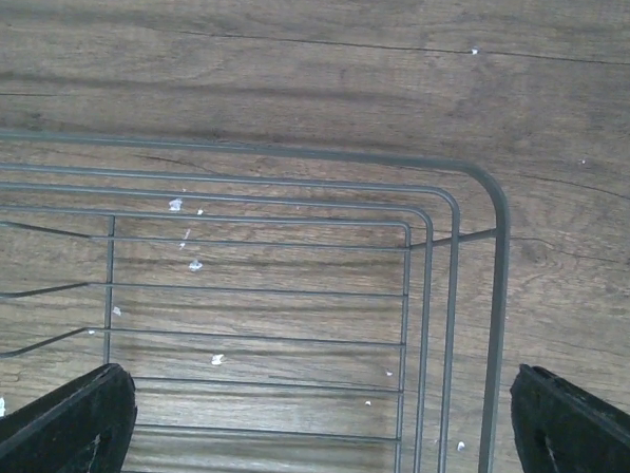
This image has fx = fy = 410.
Estimate how far from the lens pixel (279,180) is. Approx. 0.276 meters
Given 0.2 meters, is pixel (566,200) nearer the camera than that? Nope
Pixel (154,74): less than 0.65 meters from camera? Yep
At what distance from the camera does pixel (321,16) appear? Approx. 0.281 meters
